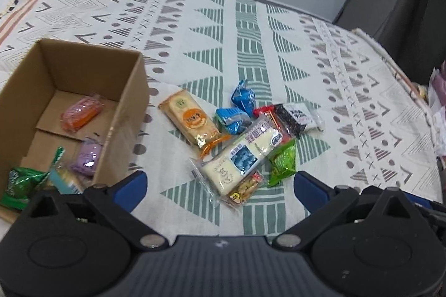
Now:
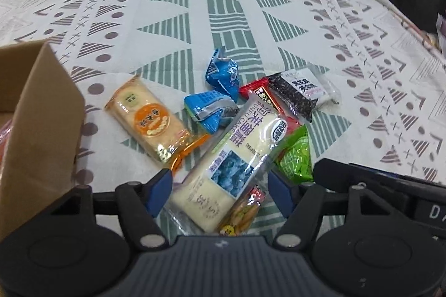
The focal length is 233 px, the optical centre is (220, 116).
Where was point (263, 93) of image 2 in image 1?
[269, 115]
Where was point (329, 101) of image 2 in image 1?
[315, 128]
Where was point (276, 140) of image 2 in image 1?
[273, 145]
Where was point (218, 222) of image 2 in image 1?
[231, 188]
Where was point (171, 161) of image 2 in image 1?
[203, 147]
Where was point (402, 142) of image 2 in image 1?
[372, 168]
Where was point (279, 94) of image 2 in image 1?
[280, 118]
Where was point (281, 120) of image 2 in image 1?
[278, 133]
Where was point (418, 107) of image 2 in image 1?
[393, 145]
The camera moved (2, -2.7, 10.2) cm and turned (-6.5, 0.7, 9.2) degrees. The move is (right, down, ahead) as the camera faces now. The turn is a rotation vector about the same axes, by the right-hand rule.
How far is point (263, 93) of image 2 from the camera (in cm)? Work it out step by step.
In image 1: (269, 115)
Lens distortion: small
Corrected for the turn = (269, 115) rotated by (6.5, -0.7, -9.2) degrees = (264, 81)
Parallax in y = 81 − 93 = -12 px
Pixels from centre = 81 − 116 = -35 px
Depth = (focal length × move down − pixels from centre × move ahead) / parallax = (233 × (-2.7) − (-35) × 10.2) / (-12) = (-629.1 − (-357)) / (-12) = -272.1 / (-12) = 22.7 cm
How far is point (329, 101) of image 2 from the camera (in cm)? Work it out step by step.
In image 1: (315, 128)
Lens distortion: too large to triangulate
Depth ≈ 26.2 cm
